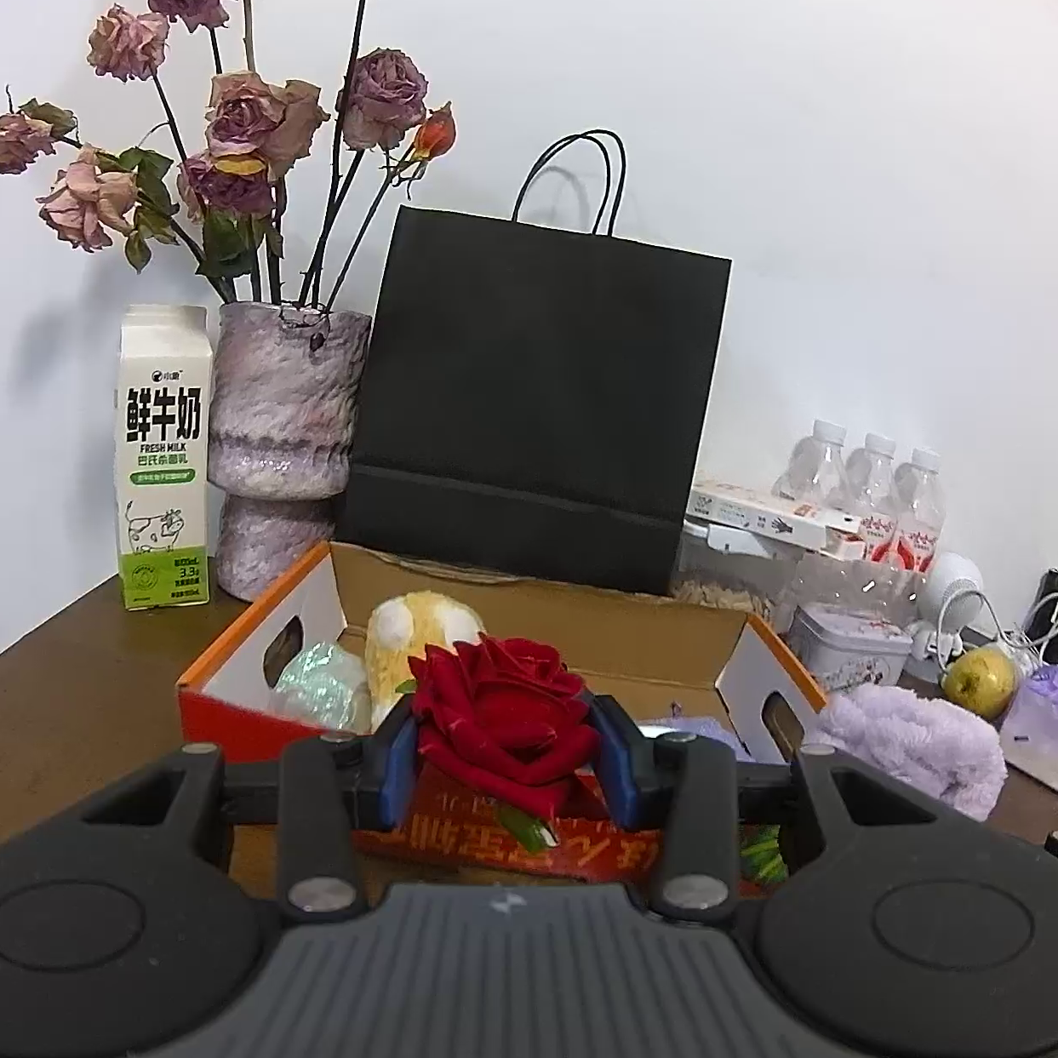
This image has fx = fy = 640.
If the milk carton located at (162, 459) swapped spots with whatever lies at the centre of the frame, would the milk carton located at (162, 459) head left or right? Right
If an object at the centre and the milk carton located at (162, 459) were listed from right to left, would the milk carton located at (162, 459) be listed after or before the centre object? After
